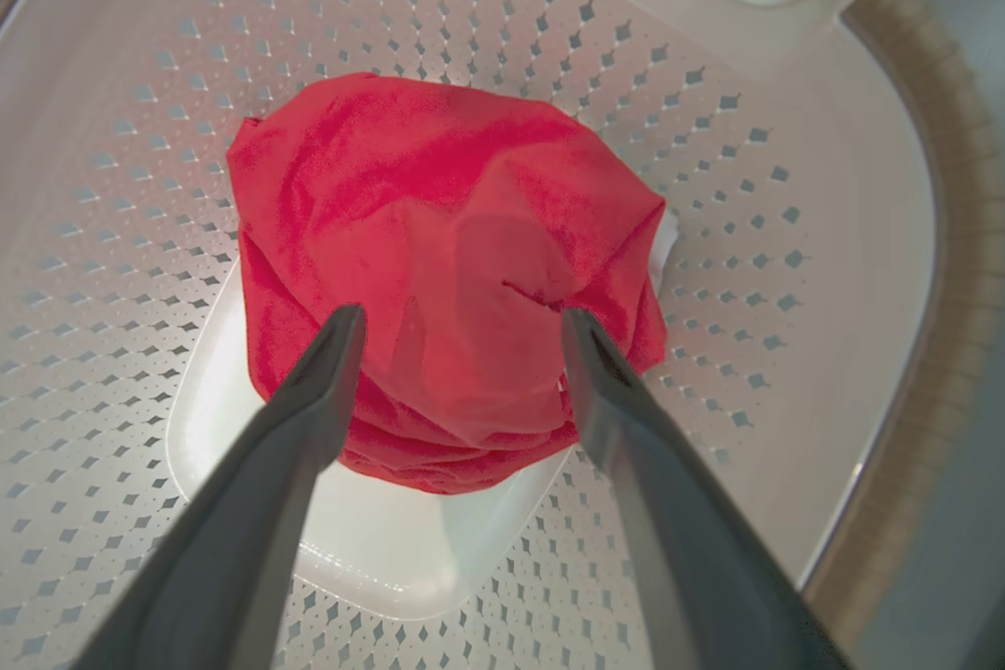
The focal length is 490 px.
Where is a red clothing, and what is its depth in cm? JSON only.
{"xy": [430, 202], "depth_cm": 17.8}
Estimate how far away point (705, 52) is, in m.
0.138
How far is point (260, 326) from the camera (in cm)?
19.8
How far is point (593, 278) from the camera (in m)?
0.184
